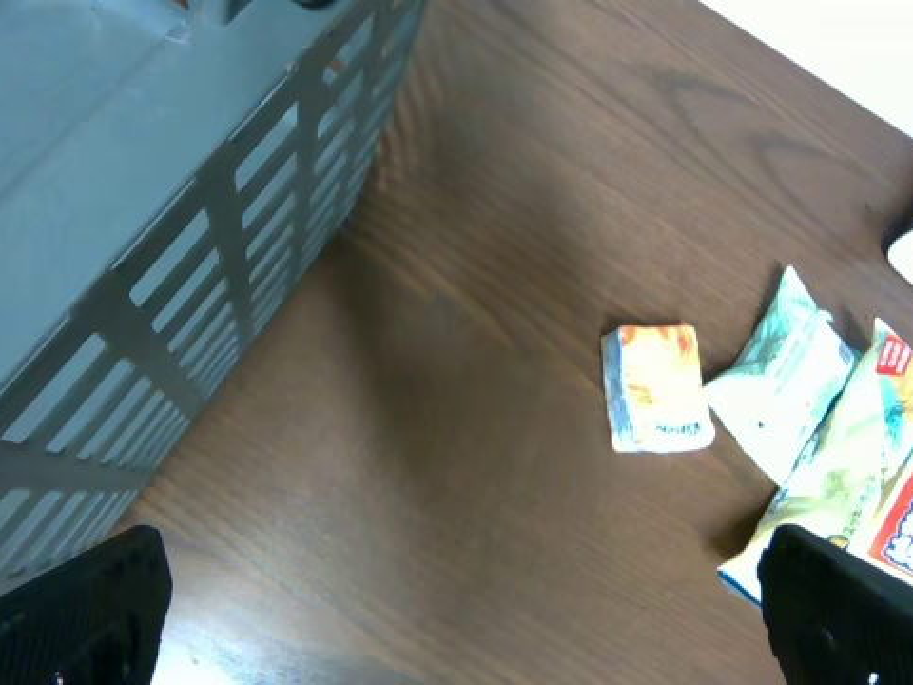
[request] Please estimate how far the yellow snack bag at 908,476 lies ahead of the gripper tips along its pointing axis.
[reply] 21.5 cm.
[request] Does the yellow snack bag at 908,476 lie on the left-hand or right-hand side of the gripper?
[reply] Right.
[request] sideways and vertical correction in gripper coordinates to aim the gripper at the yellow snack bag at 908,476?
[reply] 26.1 cm to the right and 15.3 cm down.
